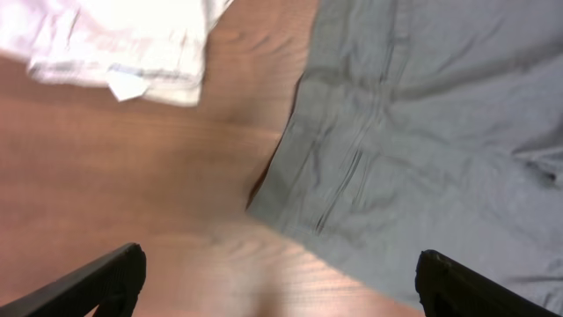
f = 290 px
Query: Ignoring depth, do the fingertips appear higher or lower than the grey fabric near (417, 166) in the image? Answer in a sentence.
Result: In the image, the fingertips appear lower than the grey fabric near (417, 166).
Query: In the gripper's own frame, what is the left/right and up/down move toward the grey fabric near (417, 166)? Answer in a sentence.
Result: The sideways and vertical offset from the gripper's axis to the grey fabric near (417, 166) is 185 millimetres to the right and 109 millimetres down.
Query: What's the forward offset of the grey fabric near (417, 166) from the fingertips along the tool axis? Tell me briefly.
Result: 277 millimetres more.
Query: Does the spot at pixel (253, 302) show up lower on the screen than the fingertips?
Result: Yes.
